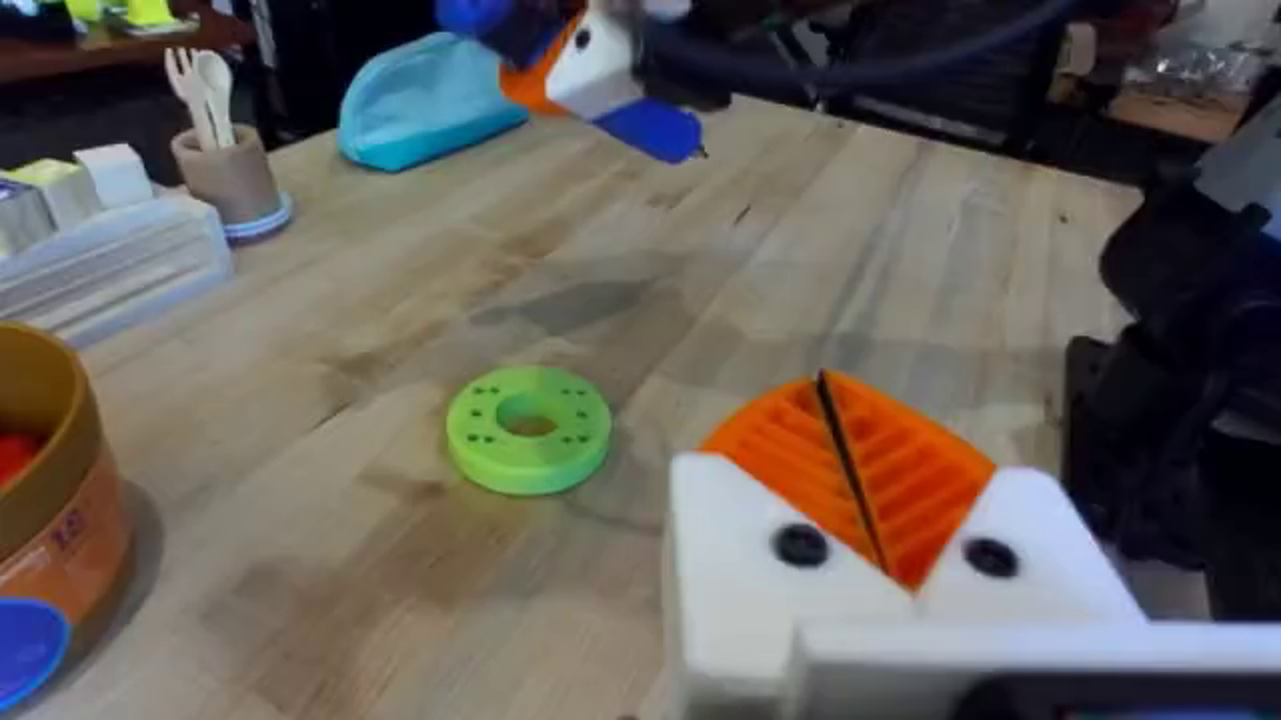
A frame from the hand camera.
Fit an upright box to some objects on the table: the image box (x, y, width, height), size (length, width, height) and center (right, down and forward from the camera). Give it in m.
green plastic ring: [446, 366, 166, 130], [0.085, 0.080, 0.020], [-0.061, 0.041, 0.395] m

